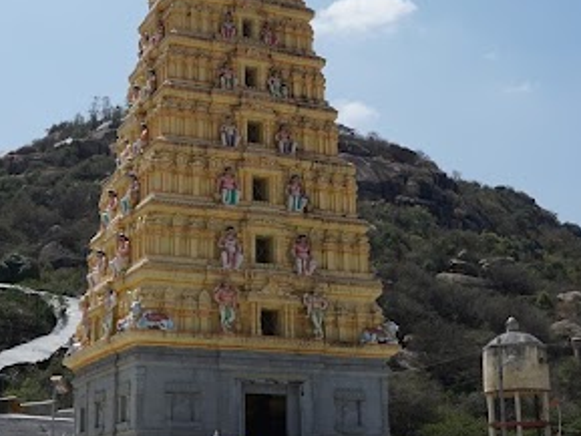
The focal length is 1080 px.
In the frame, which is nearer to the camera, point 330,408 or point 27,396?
point 330,408

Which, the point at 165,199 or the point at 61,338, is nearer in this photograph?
the point at 165,199

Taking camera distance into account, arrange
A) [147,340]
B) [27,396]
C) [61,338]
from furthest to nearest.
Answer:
[61,338]
[27,396]
[147,340]

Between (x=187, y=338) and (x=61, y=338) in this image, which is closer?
(x=187, y=338)

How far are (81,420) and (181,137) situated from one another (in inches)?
484

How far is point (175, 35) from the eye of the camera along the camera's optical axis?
41623mm

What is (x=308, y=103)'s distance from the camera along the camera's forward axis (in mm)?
43565

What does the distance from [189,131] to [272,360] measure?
9203 mm

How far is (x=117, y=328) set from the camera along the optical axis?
40.4 meters

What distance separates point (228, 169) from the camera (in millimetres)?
40678

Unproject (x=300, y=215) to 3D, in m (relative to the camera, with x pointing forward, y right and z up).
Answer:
(41.42, 0.36, 0.10)

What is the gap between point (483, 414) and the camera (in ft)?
244

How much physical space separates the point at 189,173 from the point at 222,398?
27.2 ft

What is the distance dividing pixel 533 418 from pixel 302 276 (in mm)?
19845

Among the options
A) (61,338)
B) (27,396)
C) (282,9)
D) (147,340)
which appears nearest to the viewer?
(147,340)

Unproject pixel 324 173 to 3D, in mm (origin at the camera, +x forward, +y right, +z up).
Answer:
(42649, 1325, 1770)

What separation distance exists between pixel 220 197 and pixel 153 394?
781cm

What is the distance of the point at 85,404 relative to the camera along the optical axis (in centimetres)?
4294

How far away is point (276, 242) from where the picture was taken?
4121cm

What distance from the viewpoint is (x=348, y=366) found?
4028 cm

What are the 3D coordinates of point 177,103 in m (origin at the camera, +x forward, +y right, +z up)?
(40.81, -4.31, 4.38)

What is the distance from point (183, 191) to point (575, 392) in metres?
50.5

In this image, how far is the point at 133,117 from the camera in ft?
144
